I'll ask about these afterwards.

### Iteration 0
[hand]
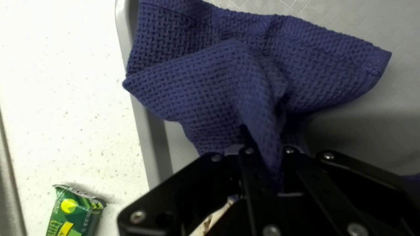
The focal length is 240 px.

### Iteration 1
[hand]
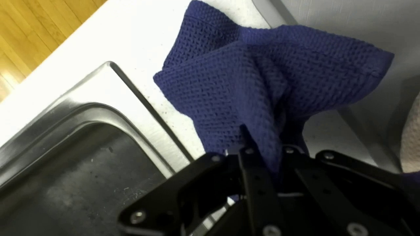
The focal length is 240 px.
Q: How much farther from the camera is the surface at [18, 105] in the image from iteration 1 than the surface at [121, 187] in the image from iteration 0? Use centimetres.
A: 5.2 centimeters

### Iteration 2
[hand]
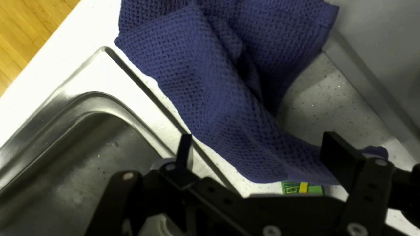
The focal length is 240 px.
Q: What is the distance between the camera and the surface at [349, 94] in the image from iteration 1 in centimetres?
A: ~15.0 centimeters

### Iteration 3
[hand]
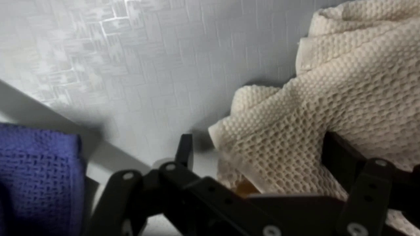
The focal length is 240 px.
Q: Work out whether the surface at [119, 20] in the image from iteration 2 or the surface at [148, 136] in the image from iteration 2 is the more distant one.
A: the surface at [148, 136] in the image from iteration 2

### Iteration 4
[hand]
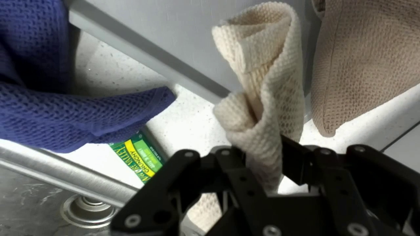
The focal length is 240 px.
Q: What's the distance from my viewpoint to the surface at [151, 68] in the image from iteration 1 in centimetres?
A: ~25.0 centimeters
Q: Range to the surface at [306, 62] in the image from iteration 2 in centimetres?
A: ~20.0 centimeters
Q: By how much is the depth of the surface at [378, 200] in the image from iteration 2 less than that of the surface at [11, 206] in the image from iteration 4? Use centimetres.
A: 39.0 centimeters
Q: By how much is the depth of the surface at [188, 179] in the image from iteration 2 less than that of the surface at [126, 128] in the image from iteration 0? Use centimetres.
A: 12.7 centimeters
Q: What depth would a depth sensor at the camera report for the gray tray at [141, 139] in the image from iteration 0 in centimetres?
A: ~20.9 centimeters
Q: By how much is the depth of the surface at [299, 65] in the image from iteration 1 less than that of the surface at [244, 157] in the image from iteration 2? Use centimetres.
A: 4.3 centimeters
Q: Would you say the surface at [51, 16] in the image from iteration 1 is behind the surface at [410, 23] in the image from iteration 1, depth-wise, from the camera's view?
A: yes
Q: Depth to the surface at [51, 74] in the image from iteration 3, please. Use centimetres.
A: ~14.8 centimeters
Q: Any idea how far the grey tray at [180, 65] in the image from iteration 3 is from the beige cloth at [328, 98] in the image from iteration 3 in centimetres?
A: ~8.9 centimeters
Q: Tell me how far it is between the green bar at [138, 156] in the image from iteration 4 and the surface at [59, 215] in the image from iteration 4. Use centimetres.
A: ~36.9 centimeters
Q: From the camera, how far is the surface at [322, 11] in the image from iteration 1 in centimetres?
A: ~20.7 centimeters
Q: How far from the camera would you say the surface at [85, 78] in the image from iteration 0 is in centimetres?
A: ~22.3 centimeters
